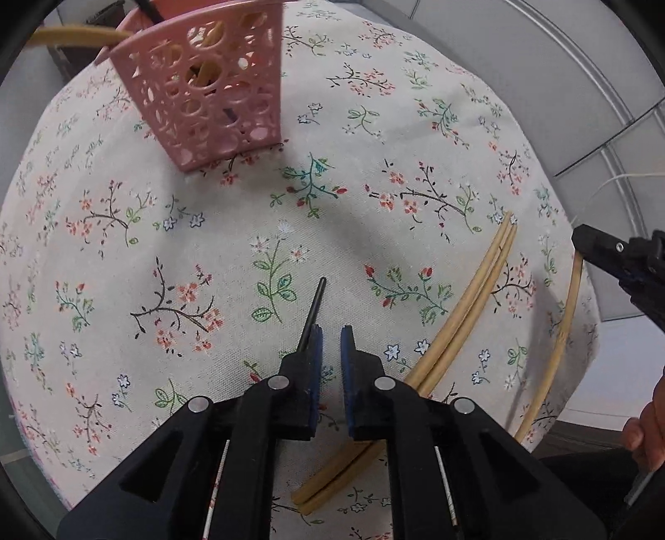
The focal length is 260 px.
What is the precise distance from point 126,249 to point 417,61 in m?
0.308

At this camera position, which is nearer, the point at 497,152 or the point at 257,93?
the point at 257,93

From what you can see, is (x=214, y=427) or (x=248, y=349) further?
(x=248, y=349)

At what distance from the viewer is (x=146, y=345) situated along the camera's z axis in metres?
0.109

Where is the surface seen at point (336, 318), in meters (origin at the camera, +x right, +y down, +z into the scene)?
(0.002, 0.023, 0.128)

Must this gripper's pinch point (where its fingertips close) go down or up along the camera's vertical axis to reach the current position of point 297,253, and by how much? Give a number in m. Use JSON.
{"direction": "up", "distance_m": 0.044}

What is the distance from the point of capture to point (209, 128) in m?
0.107

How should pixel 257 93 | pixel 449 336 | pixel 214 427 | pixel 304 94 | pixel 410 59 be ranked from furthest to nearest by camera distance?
pixel 410 59
pixel 304 94
pixel 449 336
pixel 257 93
pixel 214 427

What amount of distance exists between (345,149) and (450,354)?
13.9 cm

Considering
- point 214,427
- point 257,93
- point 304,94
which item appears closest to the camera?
point 214,427

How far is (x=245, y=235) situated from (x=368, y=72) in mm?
178

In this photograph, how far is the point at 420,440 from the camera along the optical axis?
0.055 m

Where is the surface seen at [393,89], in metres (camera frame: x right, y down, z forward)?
(0.051, -0.152, 0.169)

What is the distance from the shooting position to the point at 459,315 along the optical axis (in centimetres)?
13.5

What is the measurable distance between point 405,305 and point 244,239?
3.66 inches

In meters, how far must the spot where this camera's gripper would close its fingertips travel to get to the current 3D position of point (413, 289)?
0.052

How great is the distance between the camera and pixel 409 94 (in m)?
0.170

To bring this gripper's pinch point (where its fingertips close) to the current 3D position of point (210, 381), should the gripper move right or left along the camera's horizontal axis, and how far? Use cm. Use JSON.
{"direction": "left", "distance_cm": 6.2}

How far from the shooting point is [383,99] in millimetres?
164

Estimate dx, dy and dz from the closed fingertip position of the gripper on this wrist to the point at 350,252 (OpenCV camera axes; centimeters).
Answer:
(1.0, -4.5, 0.5)

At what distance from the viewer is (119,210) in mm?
120

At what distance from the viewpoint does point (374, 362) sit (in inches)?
3.78

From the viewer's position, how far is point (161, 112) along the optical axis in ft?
0.264

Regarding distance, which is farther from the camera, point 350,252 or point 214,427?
point 350,252

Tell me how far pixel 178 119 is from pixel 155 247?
0.071 m

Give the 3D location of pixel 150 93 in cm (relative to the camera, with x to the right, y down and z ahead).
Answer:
(-7.7, -7.5, 6.7)

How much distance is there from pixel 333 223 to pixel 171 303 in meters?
0.099
